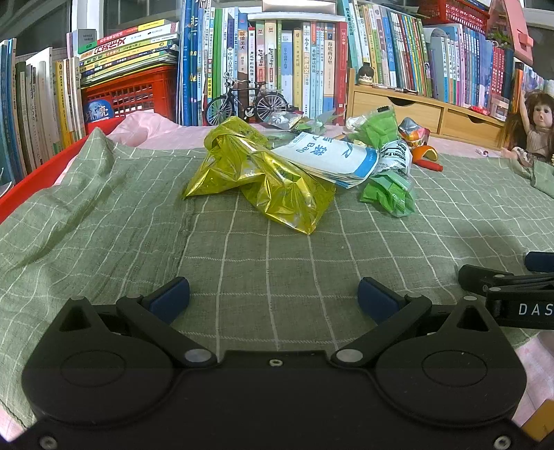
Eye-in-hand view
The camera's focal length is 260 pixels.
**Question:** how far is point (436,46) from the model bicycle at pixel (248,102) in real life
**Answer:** 47.8 centimeters

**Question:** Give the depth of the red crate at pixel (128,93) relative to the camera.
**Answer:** 42.5 centimeters

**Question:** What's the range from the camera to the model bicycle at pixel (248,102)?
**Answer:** 49.9 centimeters

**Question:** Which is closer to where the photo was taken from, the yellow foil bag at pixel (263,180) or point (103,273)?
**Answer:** point (103,273)

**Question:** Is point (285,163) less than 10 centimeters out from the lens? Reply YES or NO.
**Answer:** NO

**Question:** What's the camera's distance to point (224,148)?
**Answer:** 23.6 centimeters

